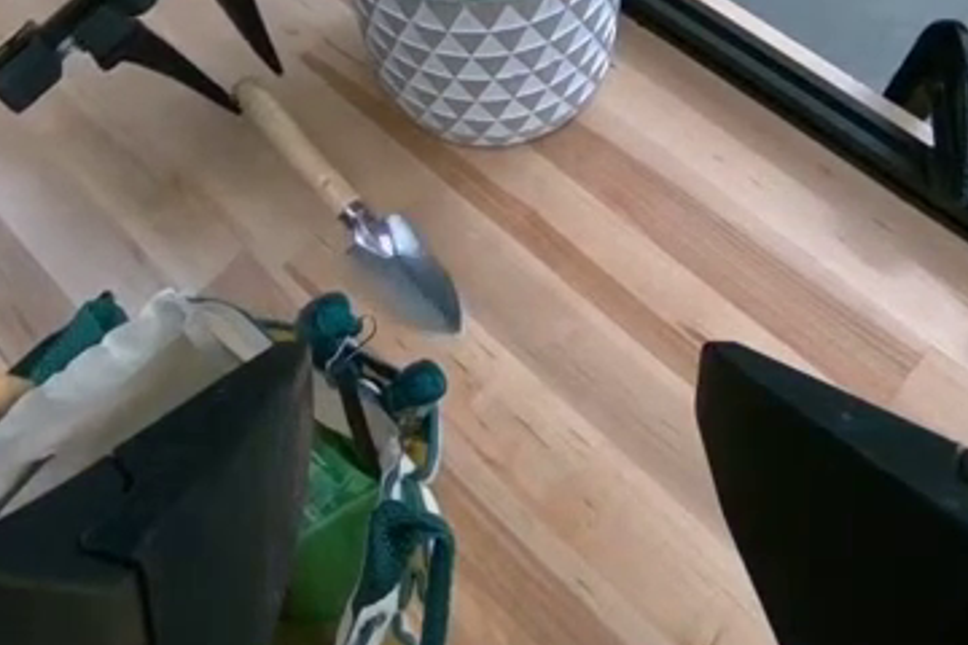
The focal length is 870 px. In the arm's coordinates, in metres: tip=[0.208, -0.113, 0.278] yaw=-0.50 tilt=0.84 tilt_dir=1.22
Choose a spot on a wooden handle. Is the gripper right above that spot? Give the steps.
Wooden handle: pixel (264, 111)
Spot straight below the gripper: (577, 573)
Offset right in the picture ≈ -0.151 m
Offset up in the picture ≈ 0.235 m
Picture right, in the arm's axes = (cos(yaw), sin(yaw)) = (cos(-0.50), sin(-0.50)) = (0.878, -0.479)
Picture up, in the arm's axes = (-sin(yaw), cos(yaw)) = (0.479, 0.878)
Move = offset right · picture right + offset up · picture up = -0.151 · (0.878, -0.479) + 0.235 · (0.479, 0.878) = (-0.020, 0.279) m
Goal = tip + move = (0.208, -0.113) + (-0.020, 0.279) = (0.188, 0.166) m
Length of the move = √((-0.020)² + 0.279²) = 0.280 m
Lined up (within 0.02 m)? 0.280 ≥ 0.02, so no
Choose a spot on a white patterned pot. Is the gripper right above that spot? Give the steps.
White patterned pot: pixel (490, 63)
Spot straight below the gripper: (577, 573)
Offset right in the picture ≈ -0.022 m
Offset up in the picture ≈ 0.200 m
Picture right, in the arm's axes = (cos(yaw), sin(yaw)) = (cos(-0.50), sin(-0.50)) = (0.878, -0.479)
Picture up, in the arm's axes = (-sin(yaw), cos(yaw)) = (0.479, 0.878)
Move = offset right · picture right + offset up · picture up = -0.022 · (0.878, -0.479) + 0.200 · (0.479, 0.878) = (0.076, 0.186) m
Goal = tip + move = (0.208, -0.113) + (0.076, 0.186) = (0.284, 0.073) m
Length of the move = √(0.076² + 0.186²) = 0.201 m
Lined up (within 0.02 m)? 0.201 ≥ 0.02, so no
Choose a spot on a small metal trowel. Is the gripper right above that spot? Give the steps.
Small metal trowel: pixel (388, 251)
Spot straight below the gripper: (577, 573)
Offset right in the picture ≈ -0.083 m
Offset up in the picture ≈ 0.152 m
Picture right, in the arm's axes = (cos(yaw), sin(yaw)) = (cos(-0.50), sin(-0.50)) = (0.878, -0.479)
Picture up, in the arm's axes = (-sin(yaw), cos(yaw)) = (0.479, 0.878)
Move = offset right · picture right + offset up · picture up = -0.083 · (0.878, -0.479) + 0.152 · (0.479, 0.878) = (0.000, 0.173) m
Goal = tip + move = (0.208, -0.113) + (0.000, 0.173) = (0.208, 0.060) m
Length of the move = √(0.000² + 0.173²) = 0.173 m
Lined up (within 0.02 m)? 0.173 ≥ 0.02, so no
